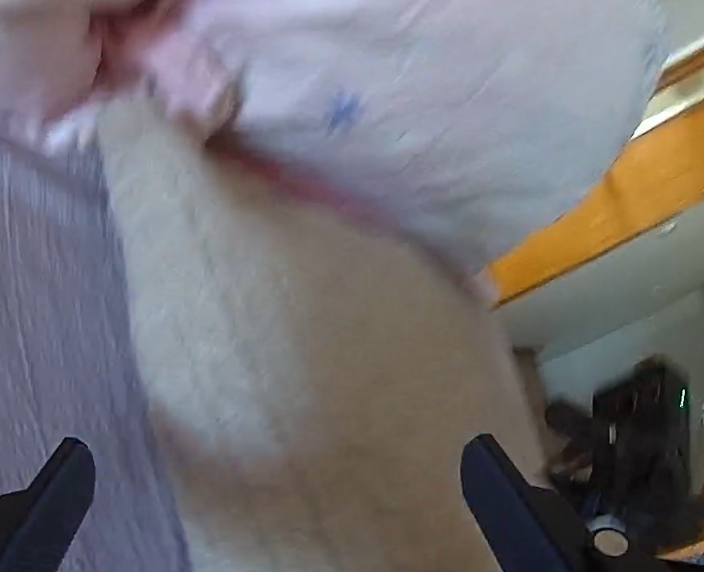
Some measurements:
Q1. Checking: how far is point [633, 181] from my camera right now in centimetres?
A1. Somewhere near 146.5 cm.

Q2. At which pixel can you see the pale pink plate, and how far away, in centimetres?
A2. This photo doesn't show any pale pink plate.

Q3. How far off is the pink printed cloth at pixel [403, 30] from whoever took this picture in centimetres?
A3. Approximately 21.9 cm.

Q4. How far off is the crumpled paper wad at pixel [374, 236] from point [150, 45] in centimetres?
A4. No crumpled paper wad in view, so I can't say.

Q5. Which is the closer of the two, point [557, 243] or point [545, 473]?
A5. Should be point [545, 473].

